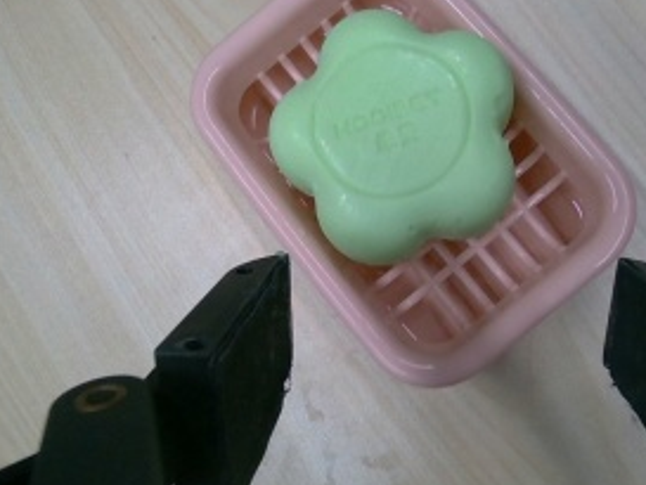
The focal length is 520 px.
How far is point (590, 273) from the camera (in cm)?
13.7
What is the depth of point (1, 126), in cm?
19.7
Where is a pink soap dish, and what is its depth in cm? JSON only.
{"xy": [438, 311], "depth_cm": 15.5}
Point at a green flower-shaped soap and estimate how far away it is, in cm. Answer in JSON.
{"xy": [386, 140], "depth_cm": 12.5}
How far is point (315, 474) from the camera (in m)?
0.171
